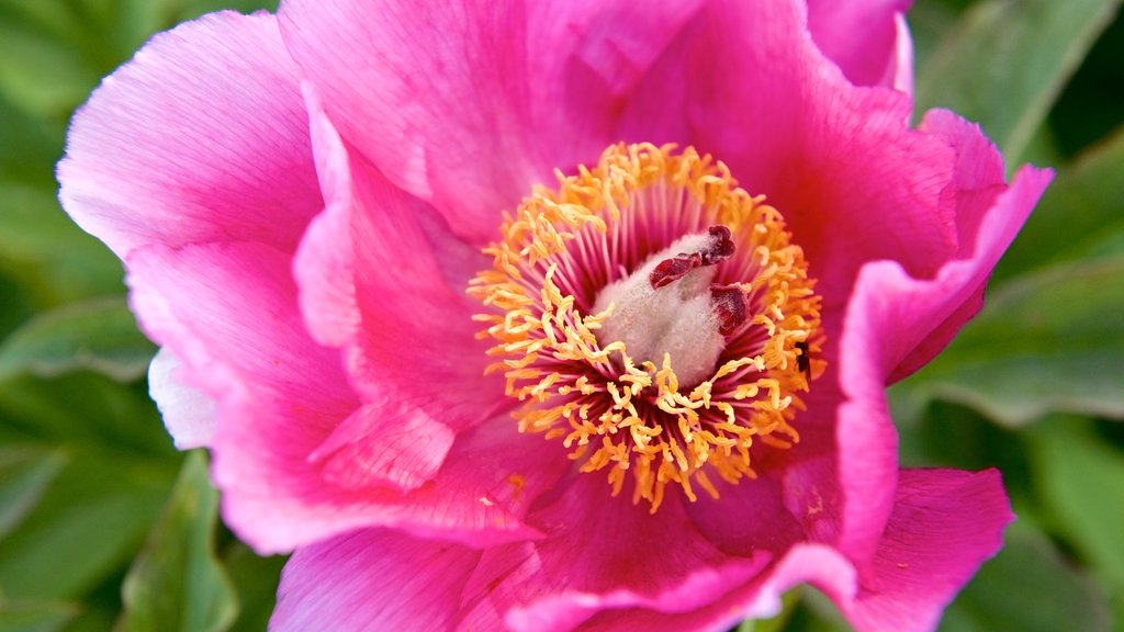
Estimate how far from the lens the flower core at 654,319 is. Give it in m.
Somewhere near 0.208 m.
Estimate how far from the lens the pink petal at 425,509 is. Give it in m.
Somewhere near 0.187 m.
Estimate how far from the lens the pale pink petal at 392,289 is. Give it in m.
Somewhere near 0.207 m.
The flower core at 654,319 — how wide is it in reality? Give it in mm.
It's about 39 mm across.
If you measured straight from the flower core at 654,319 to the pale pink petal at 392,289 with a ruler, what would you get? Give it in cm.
Roughly 3.1 cm.
